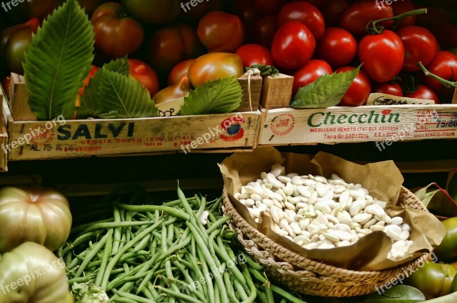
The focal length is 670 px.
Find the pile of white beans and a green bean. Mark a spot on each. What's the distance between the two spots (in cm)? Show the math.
Pile of white beans: at (322, 210), depth: about 85.3 cm
Green bean: at (116, 225), depth: about 84.0 cm
Gap across the image: about 25.8 cm
Depth gap = 85.3 - 84.0 = 1.3 cm
Straight-line distance = sqrt(gap across the image^2 + depth gap^2) = sqrt(25.8^2 + 1.3^2) = 25.8 cm
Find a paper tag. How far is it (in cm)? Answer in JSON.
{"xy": [394, 100], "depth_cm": 88.9}
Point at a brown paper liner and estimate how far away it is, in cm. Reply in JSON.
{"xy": [354, 174], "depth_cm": 93.8}
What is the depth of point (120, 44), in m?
0.866
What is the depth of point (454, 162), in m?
1.077
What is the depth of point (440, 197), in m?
0.981
